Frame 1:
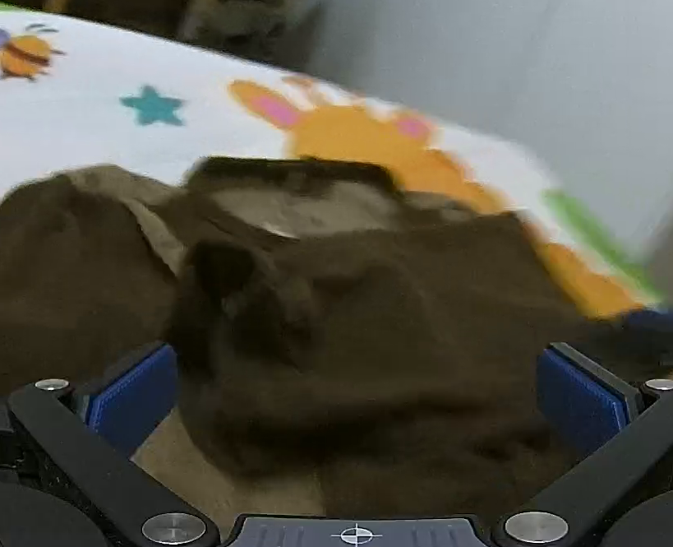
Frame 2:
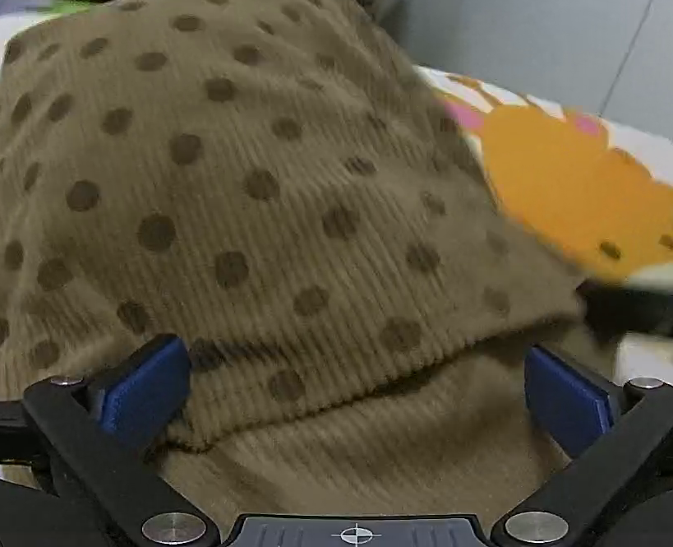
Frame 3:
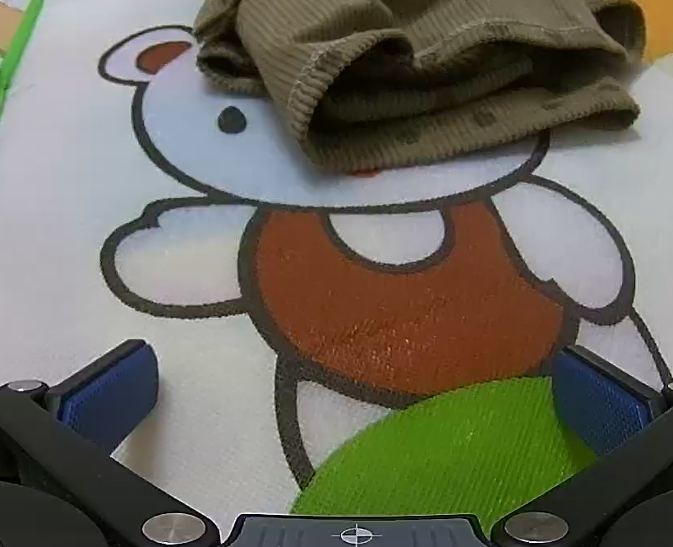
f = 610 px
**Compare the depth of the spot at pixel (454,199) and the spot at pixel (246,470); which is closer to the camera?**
spot at pixel (246,470)

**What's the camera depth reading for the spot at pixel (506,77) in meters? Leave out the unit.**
0.230

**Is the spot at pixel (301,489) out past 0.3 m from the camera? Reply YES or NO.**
NO

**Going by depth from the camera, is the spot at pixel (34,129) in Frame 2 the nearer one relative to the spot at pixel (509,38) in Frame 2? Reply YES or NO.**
YES

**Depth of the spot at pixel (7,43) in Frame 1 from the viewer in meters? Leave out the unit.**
0.354

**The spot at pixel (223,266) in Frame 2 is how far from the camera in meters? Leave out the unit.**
0.147

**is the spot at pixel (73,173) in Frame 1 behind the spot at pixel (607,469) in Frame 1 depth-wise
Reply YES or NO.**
YES

